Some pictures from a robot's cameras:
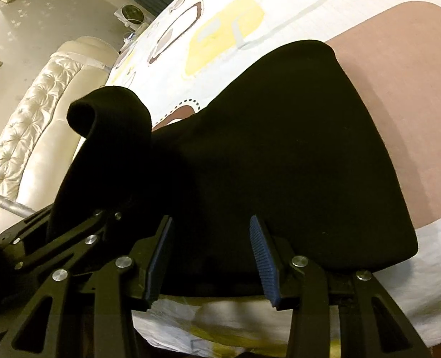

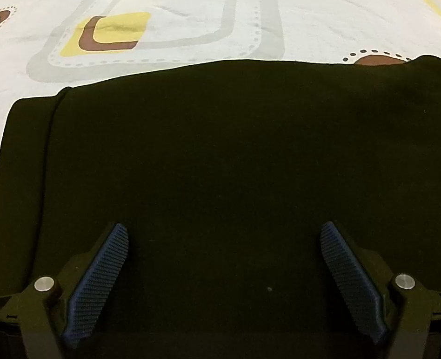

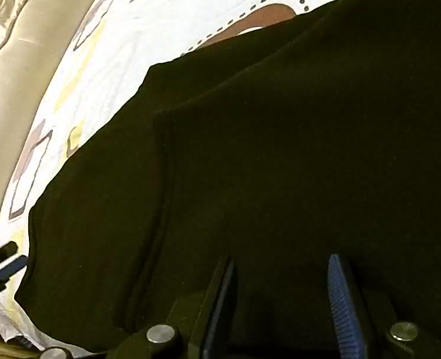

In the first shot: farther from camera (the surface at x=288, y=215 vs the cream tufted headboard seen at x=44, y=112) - The cream tufted headboard seen at x=44, y=112.
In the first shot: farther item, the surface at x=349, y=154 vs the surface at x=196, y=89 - The surface at x=196, y=89.
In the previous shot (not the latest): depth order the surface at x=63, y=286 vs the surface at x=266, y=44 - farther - The surface at x=266, y=44.
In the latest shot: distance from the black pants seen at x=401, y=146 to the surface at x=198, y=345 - 0.092 metres.
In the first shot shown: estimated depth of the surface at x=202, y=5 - 0.510 metres.
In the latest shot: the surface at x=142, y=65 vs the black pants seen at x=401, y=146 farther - The surface at x=142, y=65.
